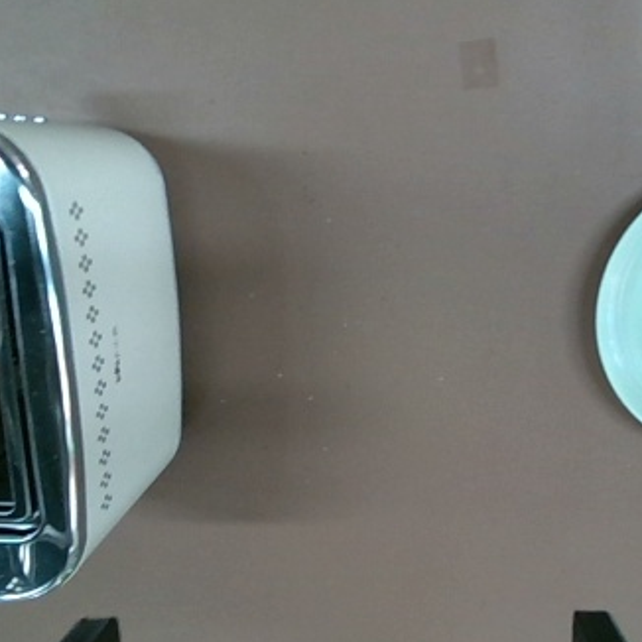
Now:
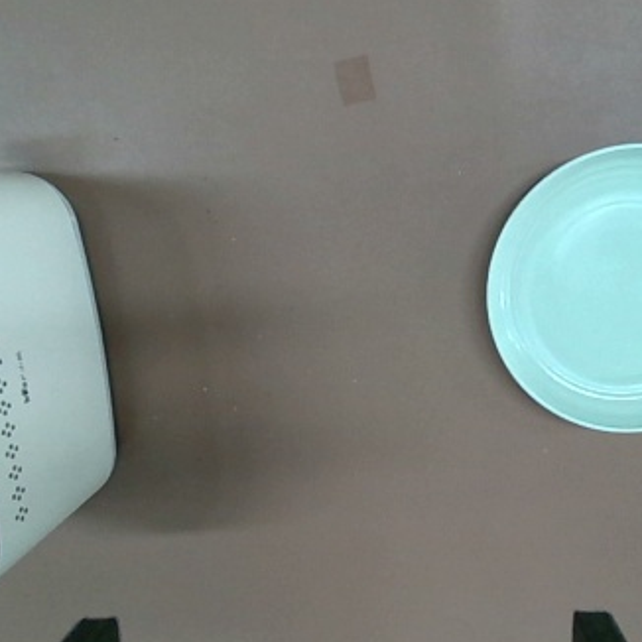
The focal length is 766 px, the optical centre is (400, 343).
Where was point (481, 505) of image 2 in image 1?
[557, 515]
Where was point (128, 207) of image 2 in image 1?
[219, 176]
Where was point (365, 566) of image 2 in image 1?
[429, 569]
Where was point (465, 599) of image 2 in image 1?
[528, 609]
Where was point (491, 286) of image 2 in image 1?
[602, 294]
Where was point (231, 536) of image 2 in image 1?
[291, 530]
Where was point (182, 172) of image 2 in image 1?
[281, 144]
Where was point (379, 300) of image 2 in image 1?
[476, 297]
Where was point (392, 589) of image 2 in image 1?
[454, 595]
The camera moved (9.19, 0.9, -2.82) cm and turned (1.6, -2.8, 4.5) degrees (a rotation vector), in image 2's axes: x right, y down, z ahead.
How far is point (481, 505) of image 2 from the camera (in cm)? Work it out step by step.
Match in image 1: (557, 515)
Lens distortion: small
With the camera's turn undone = (557, 515) rotated by (-1.6, 2.8, -4.5) degrees = (612, 525)
Disparity in x = 612 - 481 = 131 px
Pixels from centre = 612 - 400 = 212 px
Depth = (focal length × move right - pixels from centre × move ahead) / disparity = (766 × 9.19 - 212 × (-2.82)) / 131 = (7039.54 - (-597.84)) / 131 = 7637.38 / 131 = 58.3 cm
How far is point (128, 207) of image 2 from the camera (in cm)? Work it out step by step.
Match in image 1: (219, 176)
Lens distortion: small
With the camera's turn undone = (219, 176) rotated by (-1.6, 2.8, -4.5) degrees = (247, 213)
Disparity in x = 247 - 128 = 119 px
Pixels from centre = 247 - 400 = -153 px
Depth = (focal length × move right - pixels from centre × move ahead) / disparity = (766 × 9.19 - (-153) × (-2.82)) / 119 = (7039.54 - 431.46) / 119 = 6608.08 / 119 = 55.5 cm
